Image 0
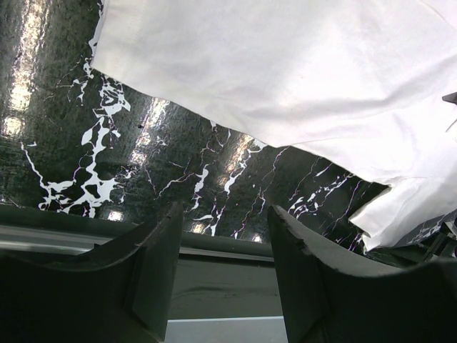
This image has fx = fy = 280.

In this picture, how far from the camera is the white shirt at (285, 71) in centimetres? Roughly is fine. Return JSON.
{"answer_cm": 25}
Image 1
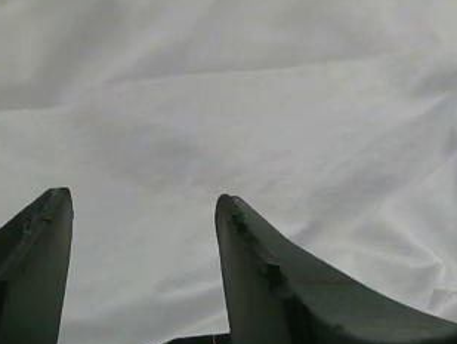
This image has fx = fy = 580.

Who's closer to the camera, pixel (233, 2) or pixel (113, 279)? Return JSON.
{"answer": "pixel (233, 2)"}
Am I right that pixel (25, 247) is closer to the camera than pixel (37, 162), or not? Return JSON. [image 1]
{"answer": true}
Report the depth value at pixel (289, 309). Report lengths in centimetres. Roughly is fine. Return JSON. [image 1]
{"answer_cm": 8}
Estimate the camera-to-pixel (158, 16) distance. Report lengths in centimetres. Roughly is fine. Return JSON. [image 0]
{"answer_cm": 20}
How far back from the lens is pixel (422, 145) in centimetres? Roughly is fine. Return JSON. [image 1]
{"answer_cm": 28}
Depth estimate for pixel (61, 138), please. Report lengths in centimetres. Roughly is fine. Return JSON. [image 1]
{"answer_cm": 22}
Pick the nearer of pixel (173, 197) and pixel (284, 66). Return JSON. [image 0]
{"answer": "pixel (284, 66)"}
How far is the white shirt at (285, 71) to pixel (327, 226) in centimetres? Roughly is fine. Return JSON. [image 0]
{"answer_cm": 26}
